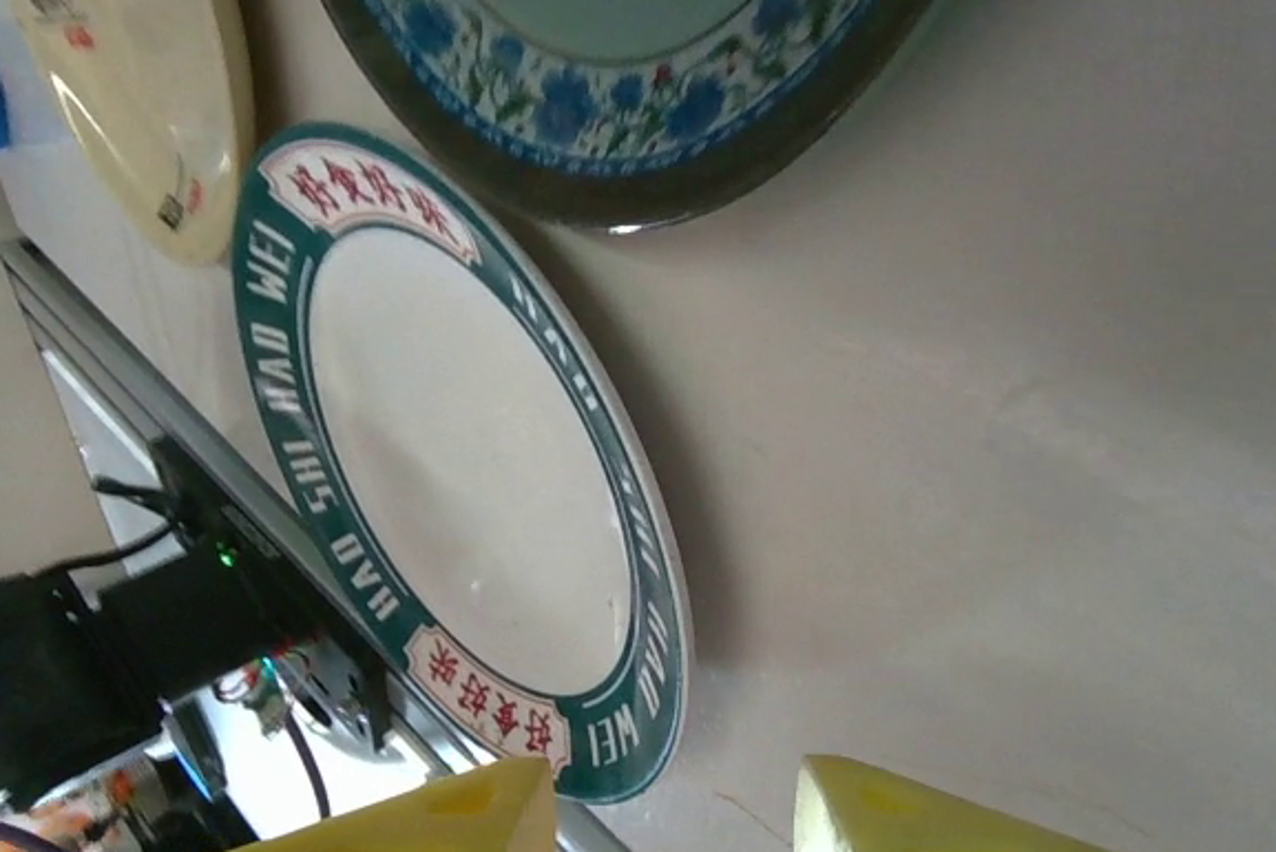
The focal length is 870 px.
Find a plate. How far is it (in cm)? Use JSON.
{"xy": [458, 452], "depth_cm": 22.6}
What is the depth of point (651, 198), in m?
0.129
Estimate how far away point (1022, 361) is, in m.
0.115
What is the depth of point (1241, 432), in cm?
10.0
